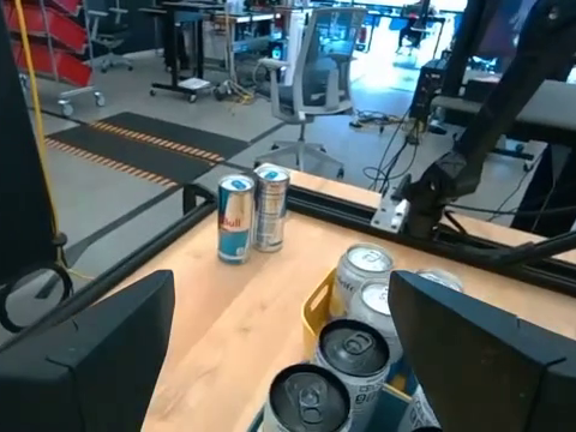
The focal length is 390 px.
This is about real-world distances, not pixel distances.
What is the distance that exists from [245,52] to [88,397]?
5.087m

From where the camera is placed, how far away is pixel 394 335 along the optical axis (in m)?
0.382

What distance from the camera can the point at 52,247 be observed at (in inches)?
56.35

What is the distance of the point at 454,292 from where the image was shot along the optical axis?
3.55 inches

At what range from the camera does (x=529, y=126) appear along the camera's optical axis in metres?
1.152

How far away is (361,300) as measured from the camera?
398mm

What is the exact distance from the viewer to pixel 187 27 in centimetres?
438.5

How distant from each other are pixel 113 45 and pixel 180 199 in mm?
3110

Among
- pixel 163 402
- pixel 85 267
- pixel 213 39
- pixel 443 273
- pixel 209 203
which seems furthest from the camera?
pixel 213 39

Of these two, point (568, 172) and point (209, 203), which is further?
point (568, 172)

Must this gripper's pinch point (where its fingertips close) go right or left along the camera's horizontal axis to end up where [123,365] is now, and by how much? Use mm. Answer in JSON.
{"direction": "left", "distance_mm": 31}

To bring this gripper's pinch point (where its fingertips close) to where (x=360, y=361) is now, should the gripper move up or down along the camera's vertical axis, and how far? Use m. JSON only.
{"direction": "down", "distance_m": 0.086}

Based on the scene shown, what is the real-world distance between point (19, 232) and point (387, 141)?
9.961ft

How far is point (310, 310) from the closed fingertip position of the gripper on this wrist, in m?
0.369

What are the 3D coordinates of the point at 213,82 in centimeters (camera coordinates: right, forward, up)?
(-90.8, 460.9, 160.4)

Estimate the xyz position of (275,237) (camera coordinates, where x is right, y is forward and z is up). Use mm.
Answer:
(-23, 645, -35)

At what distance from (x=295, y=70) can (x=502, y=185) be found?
5.571 feet

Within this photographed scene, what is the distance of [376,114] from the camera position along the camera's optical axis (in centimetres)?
376.3

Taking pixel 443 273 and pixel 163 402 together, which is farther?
pixel 443 273

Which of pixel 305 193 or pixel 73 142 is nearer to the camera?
pixel 305 193

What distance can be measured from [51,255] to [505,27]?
162.3 centimetres

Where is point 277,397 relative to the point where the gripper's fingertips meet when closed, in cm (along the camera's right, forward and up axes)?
(-0.7, 14.4, -10.0)

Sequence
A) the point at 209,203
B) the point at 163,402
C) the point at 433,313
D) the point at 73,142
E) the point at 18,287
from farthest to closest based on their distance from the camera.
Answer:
the point at 73,142, the point at 18,287, the point at 209,203, the point at 163,402, the point at 433,313

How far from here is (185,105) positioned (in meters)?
4.200

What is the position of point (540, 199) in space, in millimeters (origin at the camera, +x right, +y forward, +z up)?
(844, 1375, 54)

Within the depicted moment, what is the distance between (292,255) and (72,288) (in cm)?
132.0

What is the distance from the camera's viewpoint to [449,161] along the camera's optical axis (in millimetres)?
623
